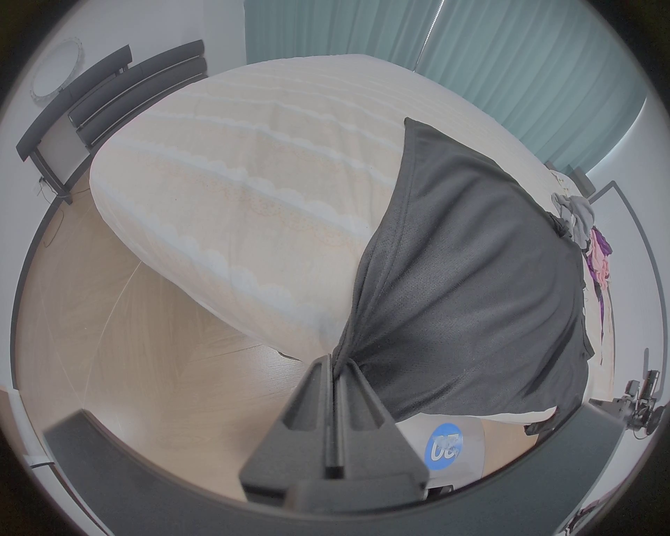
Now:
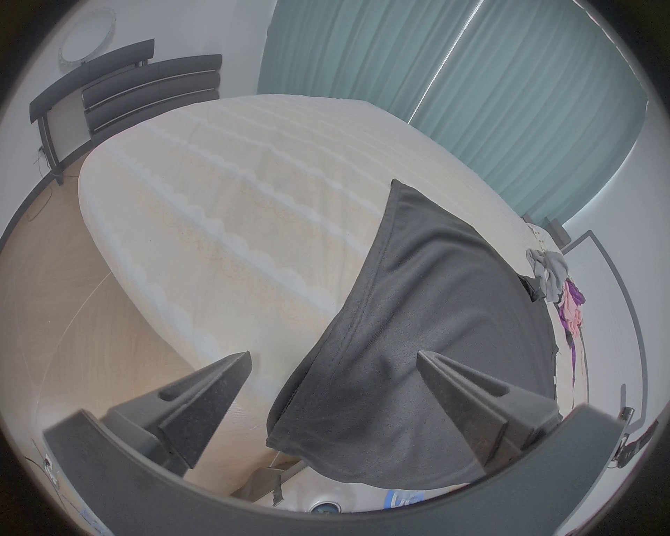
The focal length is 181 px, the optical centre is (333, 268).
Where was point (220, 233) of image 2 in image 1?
[245, 179]
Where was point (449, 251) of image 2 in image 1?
[474, 179]
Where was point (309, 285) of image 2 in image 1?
[341, 213]
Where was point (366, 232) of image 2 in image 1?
[389, 165]
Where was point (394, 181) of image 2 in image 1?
[407, 119]
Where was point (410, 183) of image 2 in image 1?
[423, 121]
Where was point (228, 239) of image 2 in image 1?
[254, 182]
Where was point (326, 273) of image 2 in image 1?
[355, 201]
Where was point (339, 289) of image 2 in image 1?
[370, 215]
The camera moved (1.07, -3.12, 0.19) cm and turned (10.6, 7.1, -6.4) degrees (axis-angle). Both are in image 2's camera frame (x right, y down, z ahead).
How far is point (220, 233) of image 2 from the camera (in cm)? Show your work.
In image 1: (245, 179)
Lens distortion: too large to triangulate
Depth by eye ≈ 14.1 cm
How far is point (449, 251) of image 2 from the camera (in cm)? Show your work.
In image 1: (474, 179)
Lens distortion: too large to triangulate
Depth by eye ≈ 22.6 cm
